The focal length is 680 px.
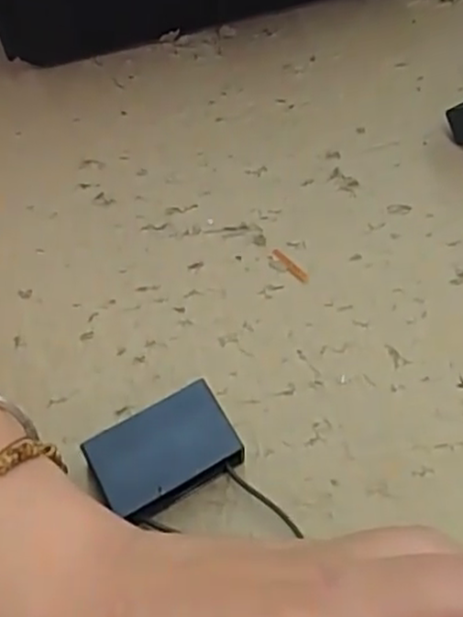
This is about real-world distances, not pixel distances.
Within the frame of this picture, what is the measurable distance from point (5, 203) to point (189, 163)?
8.7 centimetres

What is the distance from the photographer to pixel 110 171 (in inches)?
12.36

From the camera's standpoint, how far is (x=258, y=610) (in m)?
0.158

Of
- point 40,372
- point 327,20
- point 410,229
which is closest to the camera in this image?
point 40,372

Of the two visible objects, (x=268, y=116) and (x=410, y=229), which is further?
(x=268, y=116)

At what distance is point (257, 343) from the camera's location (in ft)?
0.883

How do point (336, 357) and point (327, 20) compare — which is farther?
point (327, 20)

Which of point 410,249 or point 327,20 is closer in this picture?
point 410,249

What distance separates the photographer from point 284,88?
0.339m

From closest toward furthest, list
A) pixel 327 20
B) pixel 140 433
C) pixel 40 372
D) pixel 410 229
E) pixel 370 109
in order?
pixel 140 433, pixel 40 372, pixel 410 229, pixel 370 109, pixel 327 20

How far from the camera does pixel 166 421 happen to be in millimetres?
236

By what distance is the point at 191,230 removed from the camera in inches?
11.61

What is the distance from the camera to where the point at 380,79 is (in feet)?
1.116

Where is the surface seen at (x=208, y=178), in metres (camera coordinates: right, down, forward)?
(-0.011, -0.061, 0.309)

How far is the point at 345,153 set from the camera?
316 millimetres

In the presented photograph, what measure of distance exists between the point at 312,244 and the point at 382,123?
79mm

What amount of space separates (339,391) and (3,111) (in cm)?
22.2

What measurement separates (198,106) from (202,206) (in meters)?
0.064

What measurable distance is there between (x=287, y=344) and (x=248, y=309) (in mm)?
21

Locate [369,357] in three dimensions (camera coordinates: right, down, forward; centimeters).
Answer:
(5.1, 1.7, 26.5)

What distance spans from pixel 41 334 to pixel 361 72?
20.7 cm

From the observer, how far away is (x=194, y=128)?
326 millimetres

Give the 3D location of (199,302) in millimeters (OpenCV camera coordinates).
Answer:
(-13, -3, 277)
